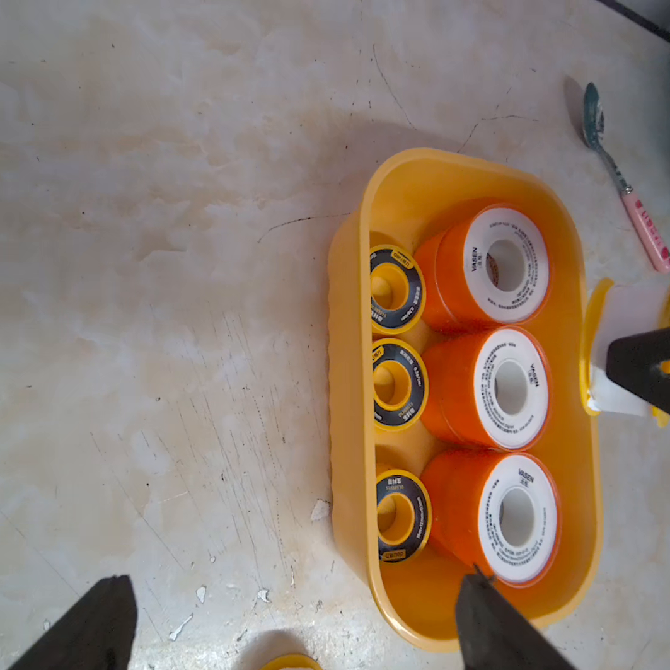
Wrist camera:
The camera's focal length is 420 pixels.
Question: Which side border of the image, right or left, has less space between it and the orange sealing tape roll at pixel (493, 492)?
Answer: right

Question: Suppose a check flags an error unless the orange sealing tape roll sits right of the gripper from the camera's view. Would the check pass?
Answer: yes

